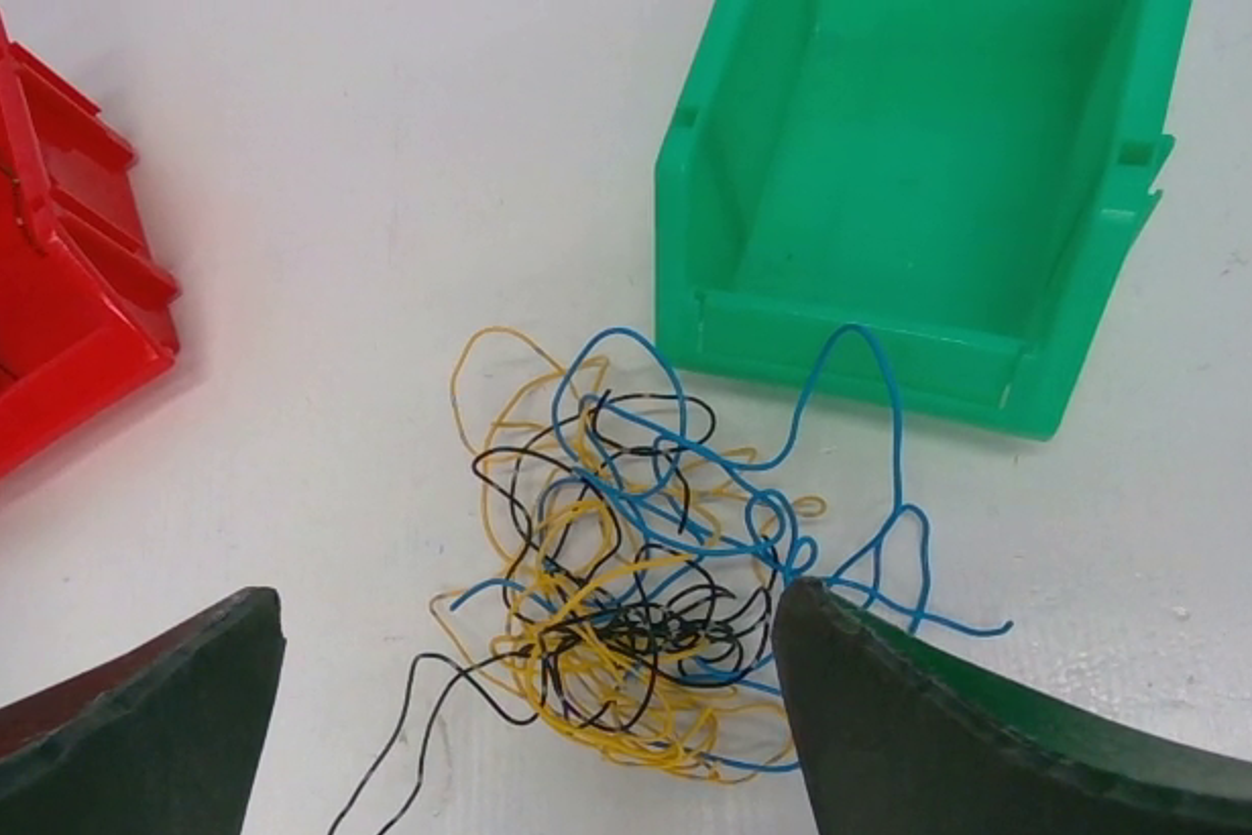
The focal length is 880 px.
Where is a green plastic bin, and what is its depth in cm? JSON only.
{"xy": [913, 153], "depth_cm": 30.7}
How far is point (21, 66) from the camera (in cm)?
37.3
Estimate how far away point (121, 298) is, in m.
0.377
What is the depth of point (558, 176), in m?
0.358
